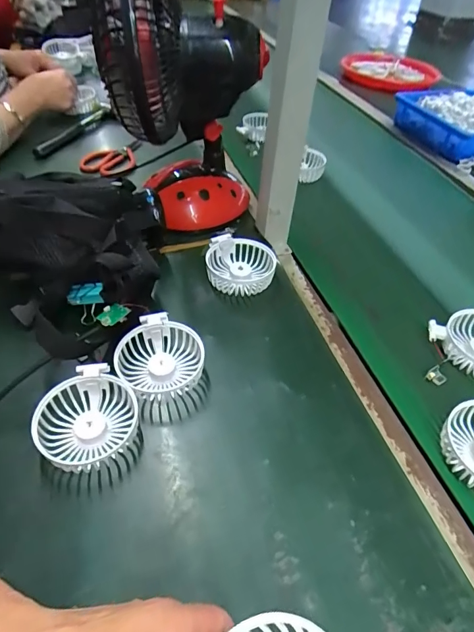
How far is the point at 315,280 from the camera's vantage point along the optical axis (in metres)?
0.96

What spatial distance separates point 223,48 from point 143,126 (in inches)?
5.25

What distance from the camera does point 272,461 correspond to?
1.220ft

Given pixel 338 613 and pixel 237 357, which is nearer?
pixel 338 613

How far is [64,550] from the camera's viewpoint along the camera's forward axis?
0.32 m

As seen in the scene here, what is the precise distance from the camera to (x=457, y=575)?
0.32 metres

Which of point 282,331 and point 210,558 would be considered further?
point 282,331

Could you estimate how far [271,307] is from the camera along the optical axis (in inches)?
20.27

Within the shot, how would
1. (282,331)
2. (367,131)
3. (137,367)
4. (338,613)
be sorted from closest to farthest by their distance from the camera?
(338,613), (137,367), (282,331), (367,131)

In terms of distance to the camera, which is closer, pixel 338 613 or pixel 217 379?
pixel 338 613

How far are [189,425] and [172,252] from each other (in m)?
0.27

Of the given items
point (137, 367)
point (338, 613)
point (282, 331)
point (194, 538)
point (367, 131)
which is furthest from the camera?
point (367, 131)

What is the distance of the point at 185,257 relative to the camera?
586 millimetres

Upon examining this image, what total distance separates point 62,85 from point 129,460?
2.512ft

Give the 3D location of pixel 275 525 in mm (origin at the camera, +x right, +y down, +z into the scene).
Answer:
(32, 173, 338)

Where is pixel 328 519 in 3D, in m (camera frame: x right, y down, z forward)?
(0.076, 0.170, 0.342)

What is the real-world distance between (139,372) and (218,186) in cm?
30.6

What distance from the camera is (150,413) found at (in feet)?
1.37

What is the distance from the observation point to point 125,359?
1.406ft

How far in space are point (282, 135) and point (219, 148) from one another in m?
0.15

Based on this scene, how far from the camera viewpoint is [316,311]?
19.99 inches

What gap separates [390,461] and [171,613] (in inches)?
9.77

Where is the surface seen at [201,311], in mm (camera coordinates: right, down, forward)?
(-44, -6, 505)
